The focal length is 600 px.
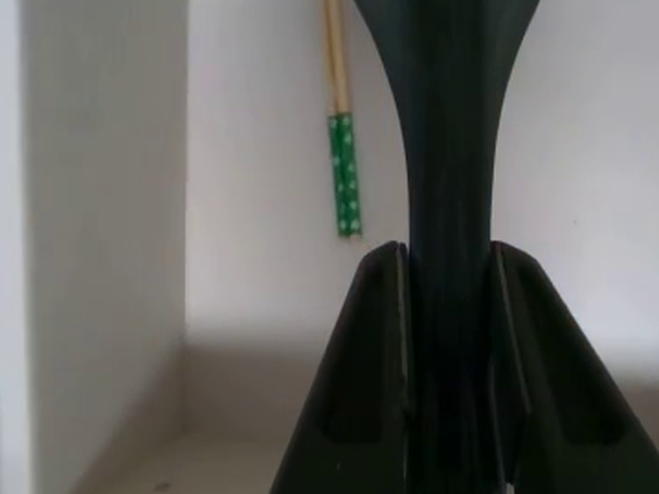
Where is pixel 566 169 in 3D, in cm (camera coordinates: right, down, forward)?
(13.8, -4.5, 34.1)

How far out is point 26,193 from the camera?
0.262m

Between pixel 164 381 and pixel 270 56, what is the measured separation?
208mm

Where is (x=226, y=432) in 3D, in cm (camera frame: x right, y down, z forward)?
(-6.6, 12.1, 39.5)

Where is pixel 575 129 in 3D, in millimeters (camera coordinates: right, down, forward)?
(142, -68, 337)

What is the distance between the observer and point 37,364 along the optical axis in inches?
10.75

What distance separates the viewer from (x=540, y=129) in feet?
1.123

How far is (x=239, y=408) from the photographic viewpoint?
403 mm

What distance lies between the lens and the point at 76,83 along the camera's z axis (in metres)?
0.287

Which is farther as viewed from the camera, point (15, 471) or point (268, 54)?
point (268, 54)

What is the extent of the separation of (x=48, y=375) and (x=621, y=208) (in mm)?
309

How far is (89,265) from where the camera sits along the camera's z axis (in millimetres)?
305

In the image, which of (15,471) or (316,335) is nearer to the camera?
(15,471)

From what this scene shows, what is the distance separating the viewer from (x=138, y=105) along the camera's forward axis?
33.8cm

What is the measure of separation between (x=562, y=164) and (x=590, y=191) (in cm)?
2.3

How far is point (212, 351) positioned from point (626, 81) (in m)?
0.303

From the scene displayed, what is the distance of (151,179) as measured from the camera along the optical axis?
1.164ft

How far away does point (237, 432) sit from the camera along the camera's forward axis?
0.394 metres

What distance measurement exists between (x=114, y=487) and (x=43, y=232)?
0.142 meters

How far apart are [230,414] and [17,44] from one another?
0.250m
